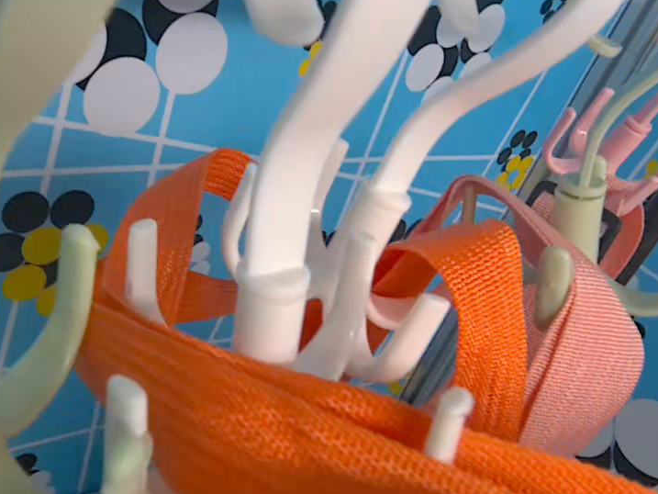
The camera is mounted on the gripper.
Q: Estimate the distance from the camera to the surface at column 39, row 220. Answer in cm. Roughly is fine. Write numbers in words.
A: Forty-one centimetres
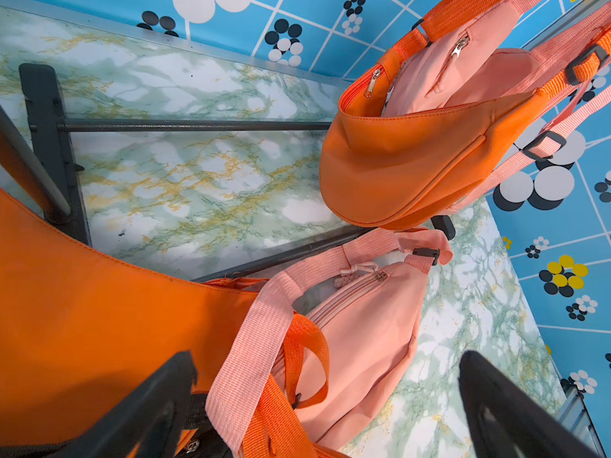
Q: Estimate the distance from the camera to the surface at column 122, row 118. Answer in cm. Roughly is fine. Write numbers in words.
A: Thirty-three centimetres
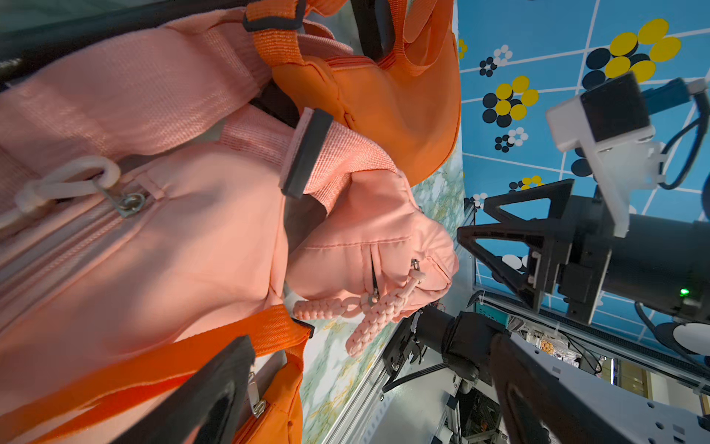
Q: Estimate the distance from the camera to the surface at column 492, row 26. Answer in cm. Roughly is fine. Write numbers in words.
A: Forty-six centimetres
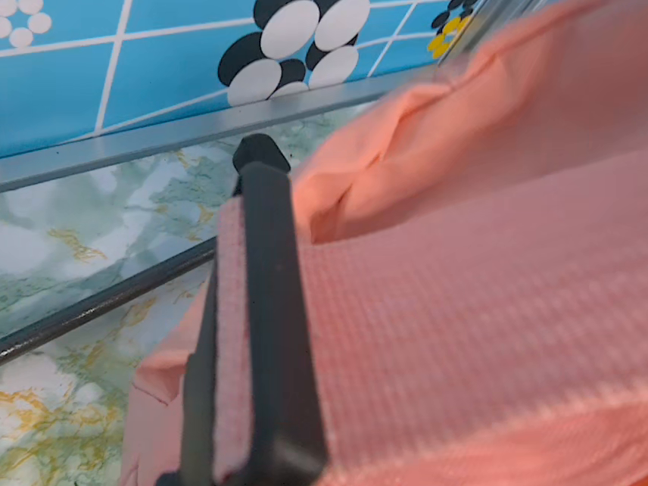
Q: Estimate the distance from the camera to the surface at column 99, row 219. Answer in cm. Roughly is fine. Write numbers in words.
A: Thirty-three centimetres
